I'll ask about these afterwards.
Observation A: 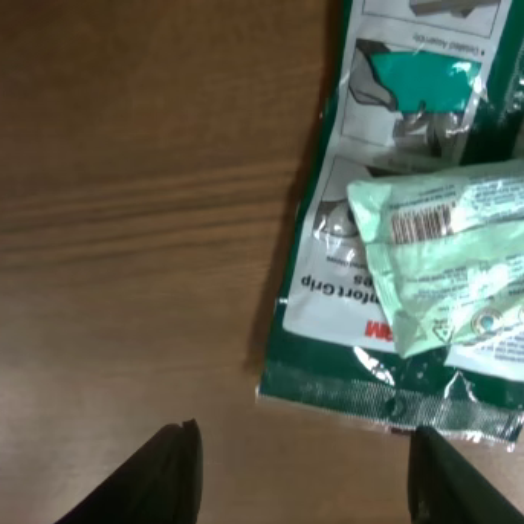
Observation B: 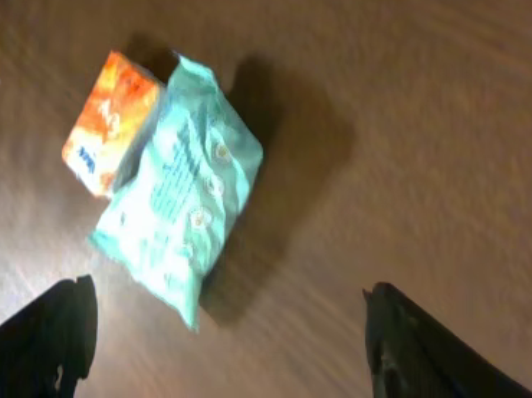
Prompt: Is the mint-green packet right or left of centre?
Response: Left

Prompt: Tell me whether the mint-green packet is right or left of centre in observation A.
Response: Right

